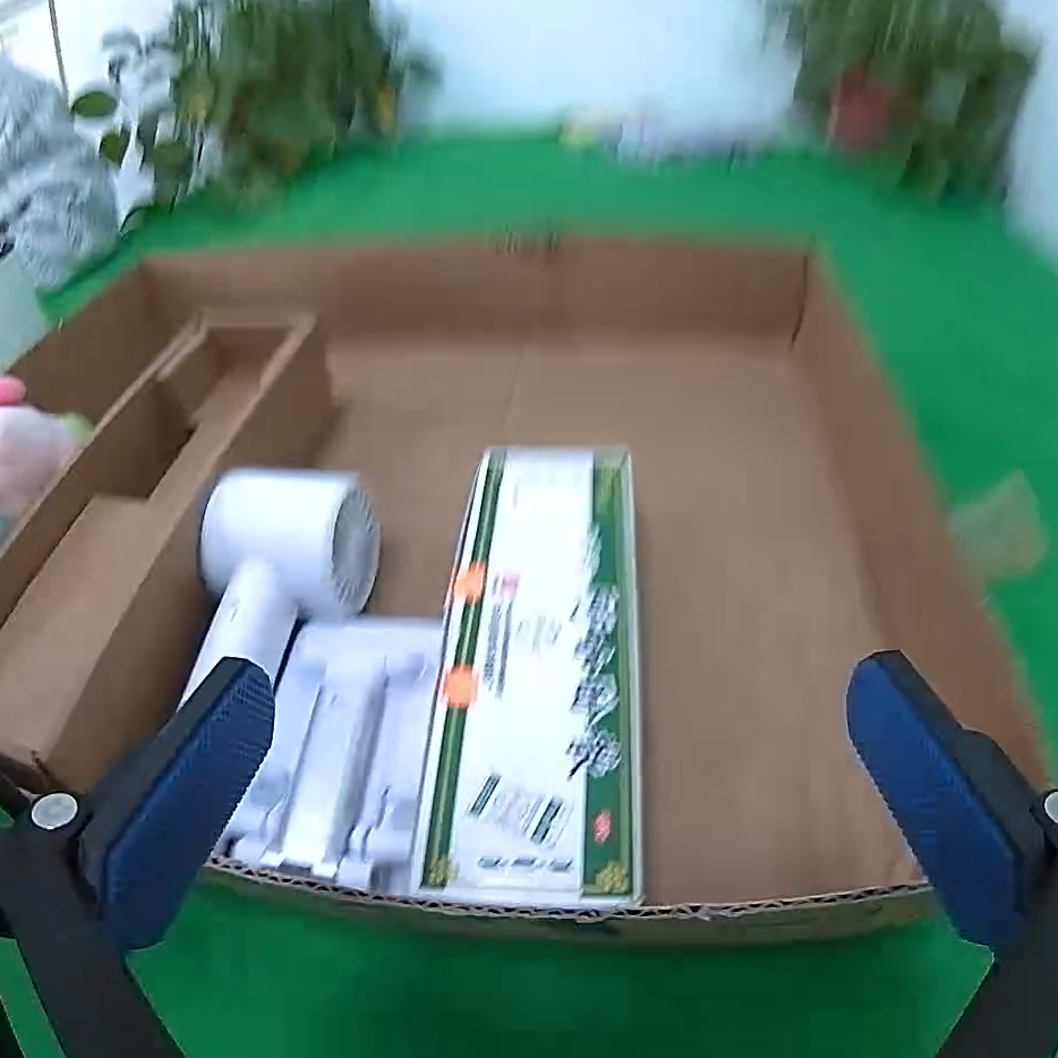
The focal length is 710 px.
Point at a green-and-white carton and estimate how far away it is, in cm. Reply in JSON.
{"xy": [528, 812], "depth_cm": 16.4}
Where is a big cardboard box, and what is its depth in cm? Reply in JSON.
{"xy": [792, 521], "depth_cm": 27.6}
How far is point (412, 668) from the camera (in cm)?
21.7
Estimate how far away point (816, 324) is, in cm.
34.1
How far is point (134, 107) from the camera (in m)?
0.783
